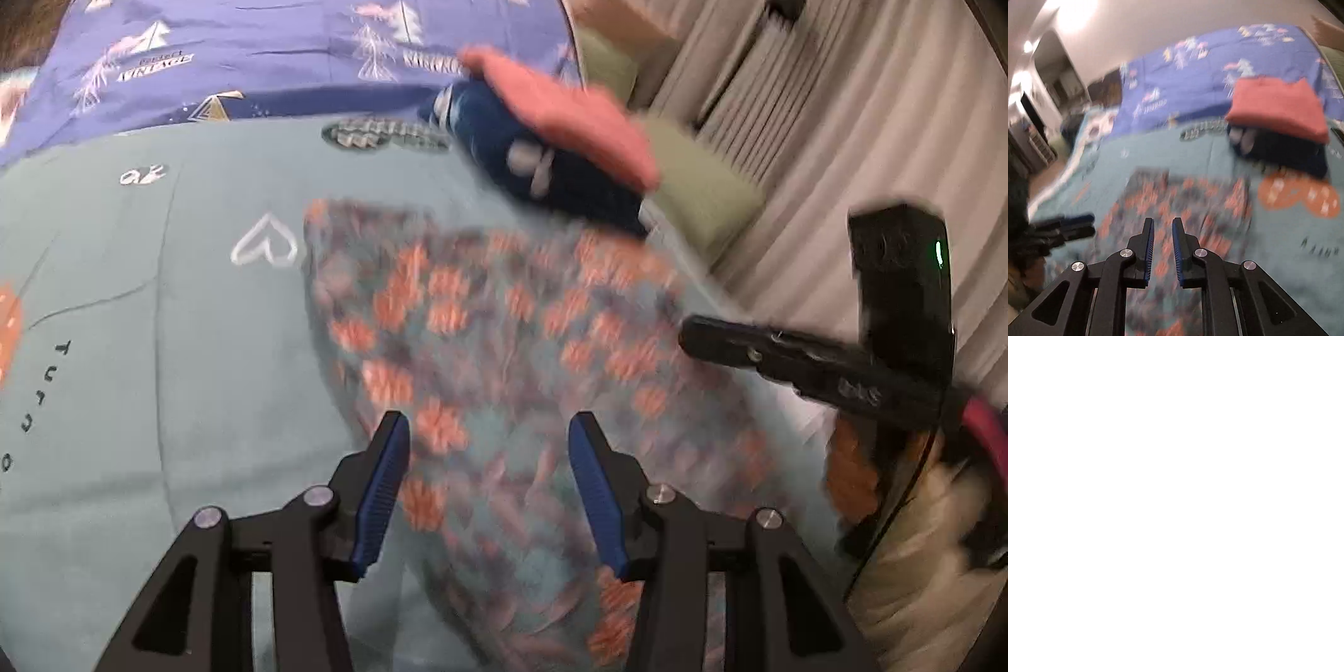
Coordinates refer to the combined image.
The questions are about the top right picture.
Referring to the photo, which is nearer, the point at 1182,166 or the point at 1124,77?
the point at 1182,166

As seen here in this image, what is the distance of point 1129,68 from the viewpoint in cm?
112.0

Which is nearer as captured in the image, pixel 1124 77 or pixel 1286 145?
pixel 1286 145

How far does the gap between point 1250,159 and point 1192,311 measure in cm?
25.2

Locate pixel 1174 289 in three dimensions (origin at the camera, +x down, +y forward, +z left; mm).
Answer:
(115, 120, -1)

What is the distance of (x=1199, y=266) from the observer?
0.225 feet

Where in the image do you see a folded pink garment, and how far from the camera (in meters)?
(1278, 110), 0.211 meters

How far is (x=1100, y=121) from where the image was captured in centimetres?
111.1

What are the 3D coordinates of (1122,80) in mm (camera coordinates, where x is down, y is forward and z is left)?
(-752, 1151, 426)

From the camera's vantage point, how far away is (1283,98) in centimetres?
22.4

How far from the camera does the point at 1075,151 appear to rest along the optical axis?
3.284ft

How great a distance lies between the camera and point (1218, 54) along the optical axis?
800 millimetres

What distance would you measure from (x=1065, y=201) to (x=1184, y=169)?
1.917 feet

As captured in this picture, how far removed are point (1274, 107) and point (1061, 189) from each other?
950 millimetres

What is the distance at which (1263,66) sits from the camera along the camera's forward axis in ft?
2.159

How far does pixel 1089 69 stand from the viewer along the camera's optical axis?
134.0 cm

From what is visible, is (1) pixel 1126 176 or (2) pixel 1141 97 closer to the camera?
(1) pixel 1126 176

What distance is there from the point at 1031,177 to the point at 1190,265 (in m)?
4.759
